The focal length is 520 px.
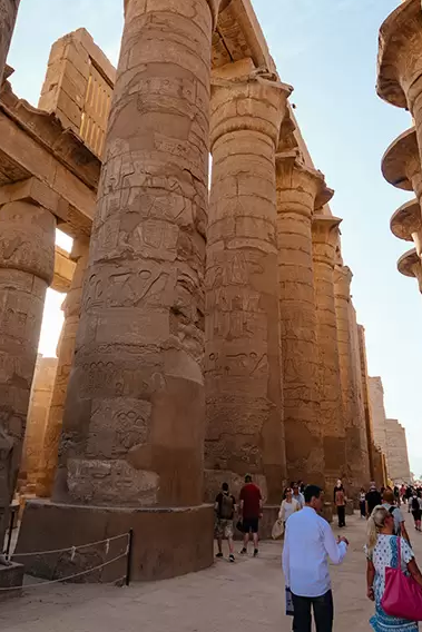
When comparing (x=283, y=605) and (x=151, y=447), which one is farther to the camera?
(x=151, y=447)

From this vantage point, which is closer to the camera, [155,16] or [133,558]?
[133,558]

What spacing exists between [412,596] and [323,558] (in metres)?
0.52

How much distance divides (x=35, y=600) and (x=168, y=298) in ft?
11.8

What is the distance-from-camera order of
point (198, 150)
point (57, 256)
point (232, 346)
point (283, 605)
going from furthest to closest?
point (57, 256)
point (232, 346)
point (198, 150)
point (283, 605)

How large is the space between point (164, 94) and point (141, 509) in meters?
5.83

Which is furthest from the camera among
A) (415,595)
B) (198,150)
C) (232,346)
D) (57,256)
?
(57,256)

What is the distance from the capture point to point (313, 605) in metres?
3.26

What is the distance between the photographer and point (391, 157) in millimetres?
13936

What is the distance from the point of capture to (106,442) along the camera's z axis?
620 cm

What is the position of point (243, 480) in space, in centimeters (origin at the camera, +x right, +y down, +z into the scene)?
(61, 312, 1017)

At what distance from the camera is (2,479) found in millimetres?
5429

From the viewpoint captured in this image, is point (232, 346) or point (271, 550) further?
point (232, 346)

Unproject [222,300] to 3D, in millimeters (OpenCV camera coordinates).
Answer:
(237, -356, 11507)

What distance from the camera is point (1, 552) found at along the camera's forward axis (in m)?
5.35

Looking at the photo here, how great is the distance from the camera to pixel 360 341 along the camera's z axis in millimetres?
29647

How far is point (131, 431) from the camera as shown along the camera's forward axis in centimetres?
623

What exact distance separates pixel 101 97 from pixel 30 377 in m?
10.1

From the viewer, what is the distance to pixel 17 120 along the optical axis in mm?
11733

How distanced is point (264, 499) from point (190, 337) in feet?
16.3

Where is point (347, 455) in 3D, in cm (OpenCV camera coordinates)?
(491, 498, 1913)

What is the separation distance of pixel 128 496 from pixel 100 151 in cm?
1241

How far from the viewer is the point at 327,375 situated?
17262 mm
